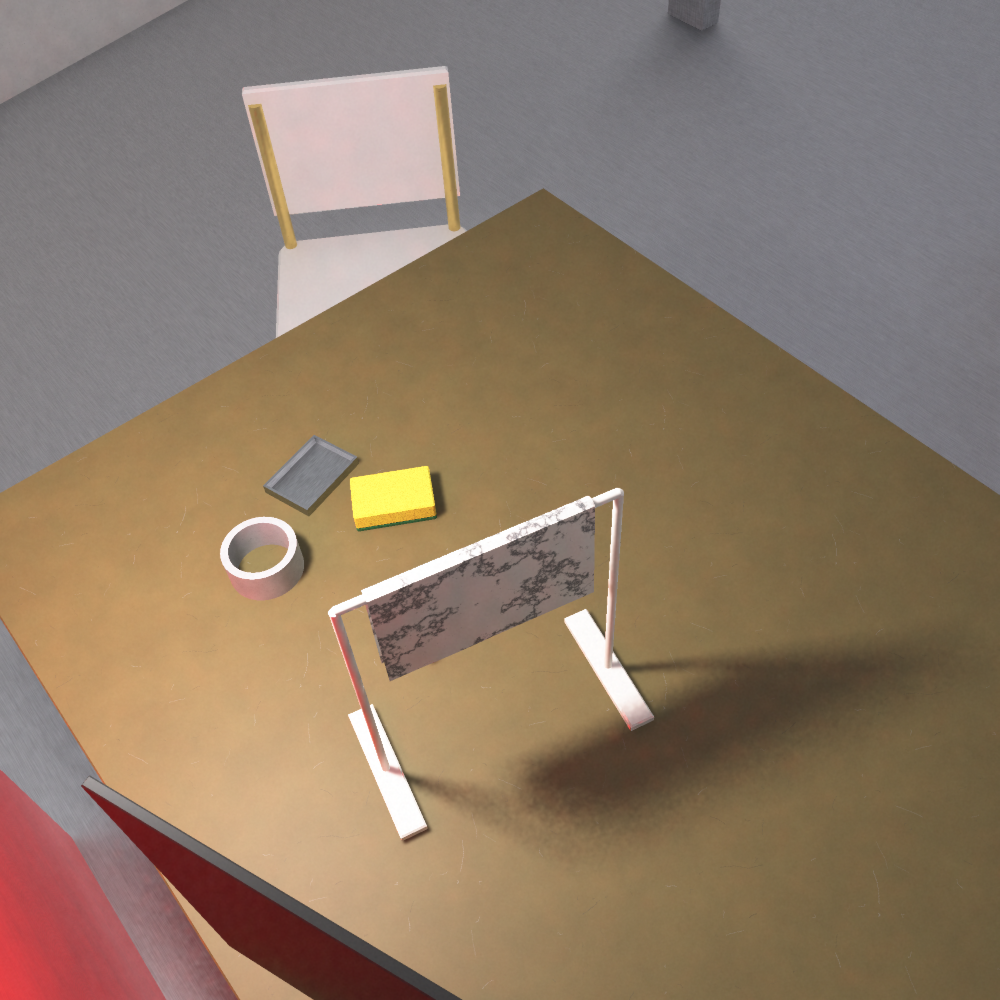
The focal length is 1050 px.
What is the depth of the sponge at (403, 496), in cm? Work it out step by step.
Actual size ≈ 10.5 cm
Edge pixels: (352, 505), (432, 492)
Apparent size = √((432 − 352)² + (505 − 492)²) = 81 px
Distance = focal length × actual size / apparent size = 1050 × 10.5 / 81 = 136.1 cm
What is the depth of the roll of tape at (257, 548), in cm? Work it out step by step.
Actual size ≈ 10.5 cm
Edge pixels: (248, 520), (275, 597)
Apparent size = √((275 − 248)² + (597 − 520)²) = 82 px
Distance = focal length × actual size / apparent size = 1050 × 10.5 / 82 = 134.5 cm
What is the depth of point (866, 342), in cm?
278.7
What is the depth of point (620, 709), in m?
1.187
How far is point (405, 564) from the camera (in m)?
1.335
